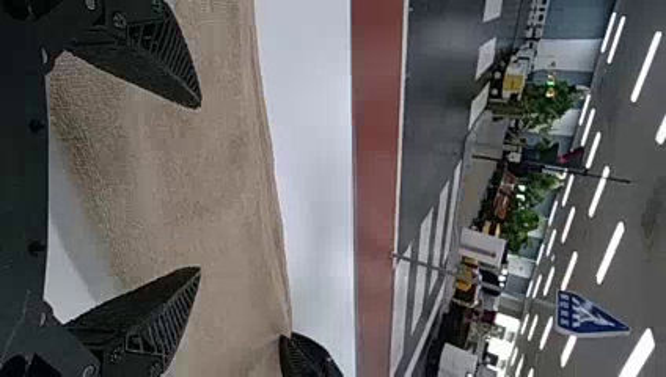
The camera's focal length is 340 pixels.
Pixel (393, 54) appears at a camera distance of 265.6 cm.
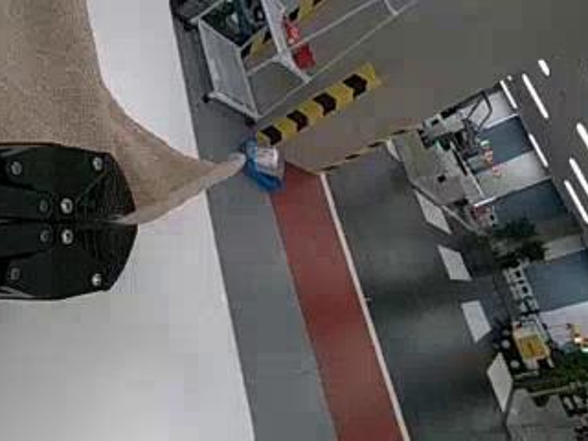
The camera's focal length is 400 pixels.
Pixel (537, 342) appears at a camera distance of 730.8 cm.
